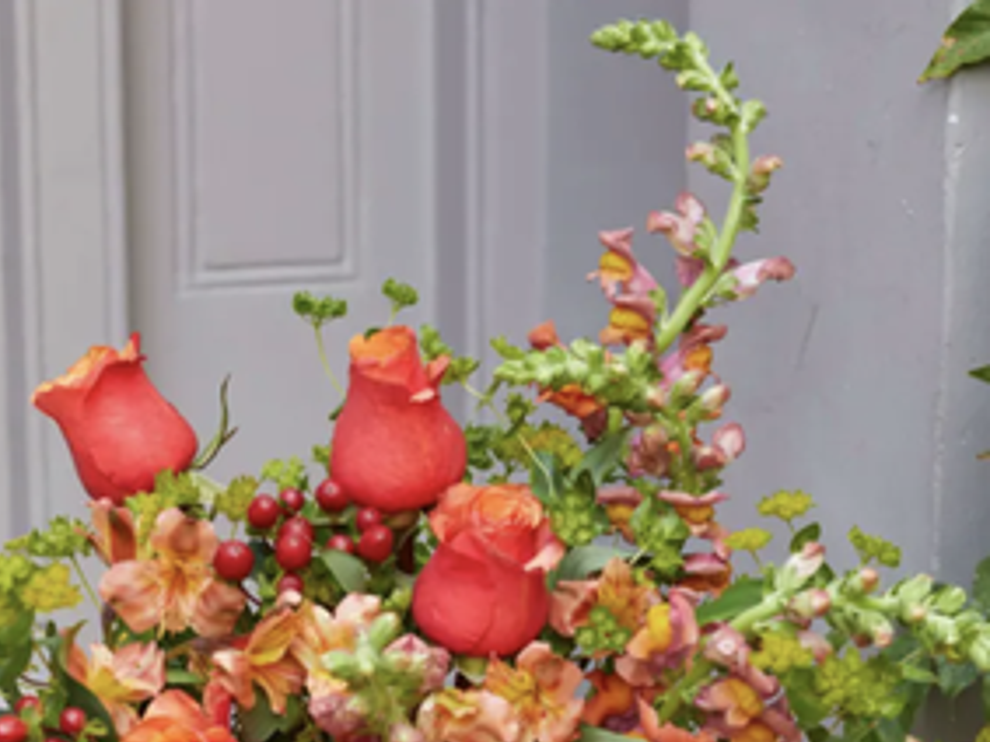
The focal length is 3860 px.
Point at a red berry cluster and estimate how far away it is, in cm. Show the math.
Position in the image: (306, 530)
Endpoints: (222, 544), (390, 526)
Span in pixels = sqrt((390 - 222)^2 + (544 - 526)^2) = 169 px
Physical span ≈ 6.9 cm
Depth = focal length * physical span / span in pixels = 3860 * 6.9 / 169 = 157.6 cm
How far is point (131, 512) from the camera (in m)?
1.574
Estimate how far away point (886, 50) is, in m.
1.872
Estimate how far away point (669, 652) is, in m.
1.560
